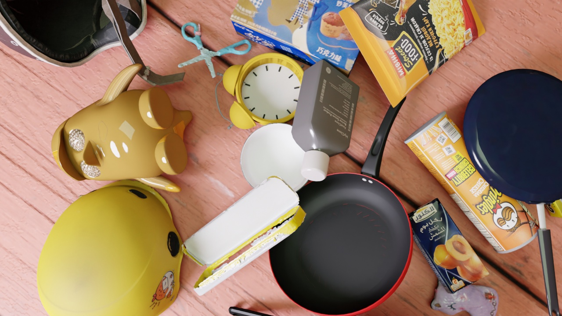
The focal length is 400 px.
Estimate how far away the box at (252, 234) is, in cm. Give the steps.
Opposite edges: (194, 289), (304, 211)
True size parallel to the image plane: about 19.8 cm
Apparent size = sqrt((304 - 194)^2 + (289 - 211)^2) = 135 px
Distance from the camera = focal length * true size / apparent size = 400 * 19.8 / 135 = 58.7 cm
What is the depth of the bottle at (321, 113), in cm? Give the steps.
Opposite edges: (334, 67), (311, 181)
True size parallel to the image plane: about 17.1 cm
Apparent size = sqrt((334 - 311)^2 + (181 - 67)^2) = 116 px
Distance from the camera = focal length * true size / apparent size = 400 * 17.1 / 116 = 59.0 cm
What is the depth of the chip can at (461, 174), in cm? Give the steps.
Opposite edges: (423, 124), (524, 245)
True size parallel to the image plane: about 23.9 cm
Apparent size = sqrt((524 - 423)^2 + (245 - 124)^2) = 158 px
Distance from the camera = focal length * true size / apparent size = 400 * 23.9 / 158 = 60.5 cm
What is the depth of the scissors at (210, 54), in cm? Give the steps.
Opposite edges: (181, 27), (250, 50)
True size parallel to the image plane: about 11.8 cm
Apparent size = sqrt((250 - 181)^2 + (50 - 27)^2) = 73 px
Distance from the camera = focal length * true size / apparent size = 400 * 11.8 / 73 = 64.7 cm
